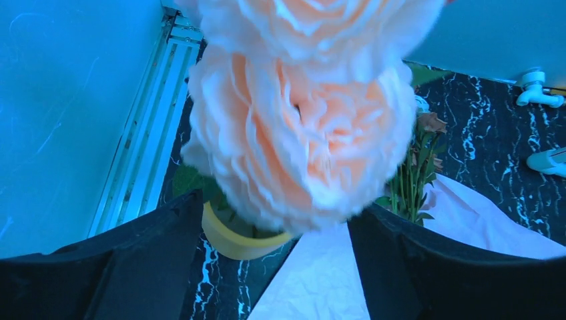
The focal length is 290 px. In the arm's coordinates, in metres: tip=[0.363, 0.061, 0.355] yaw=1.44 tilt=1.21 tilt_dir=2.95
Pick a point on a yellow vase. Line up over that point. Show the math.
Yellow vase: at (248, 247)
Spot straight below the gripper: (273, 197)
Gap right in the picture ≈ -0.008 m
Gap up in the picture ≈ -0.022 m
Picture right, in the arm's axes = (cos(yaw), sin(yaw)) = (cos(1.44), sin(1.44)) = (0.130, 0.991)
Picture up, in the arm's axes = (-sin(yaw), cos(yaw)) = (-0.991, 0.130)
Move = gap right · picture right + gap up · picture up = -0.008 · (0.130, 0.991) + (-0.022) · (-0.991, 0.130) = (0.021, -0.011) m
Target = tip + move = (0.363, 0.061) + (0.021, -0.011) = (0.384, 0.050) m
Distance to move = √(0.021² + (-0.011)²) = 0.024 m
Lined up already (within 0.02 m)? 0.024 ≥ 0.02, so no
